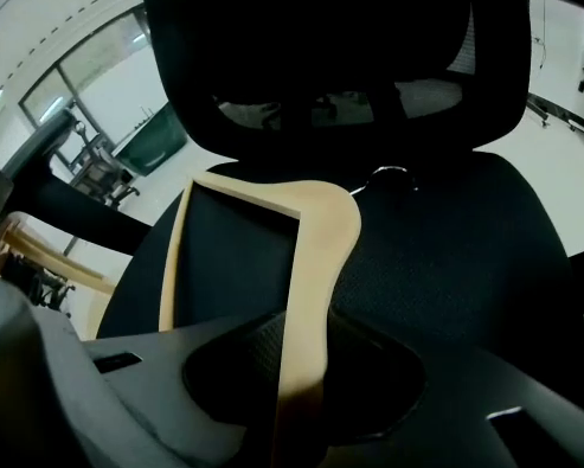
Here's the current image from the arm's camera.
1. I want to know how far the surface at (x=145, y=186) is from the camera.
112.0 inches from the camera.
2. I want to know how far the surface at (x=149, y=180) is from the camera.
114.6 inches from the camera.
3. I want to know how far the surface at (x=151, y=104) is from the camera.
147.2 inches from the camera.
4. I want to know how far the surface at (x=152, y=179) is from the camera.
114.4 inches from the camera.
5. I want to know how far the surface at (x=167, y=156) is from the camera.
127.1 inches from the camera.
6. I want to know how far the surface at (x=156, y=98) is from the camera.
147.7 inches from the camera.
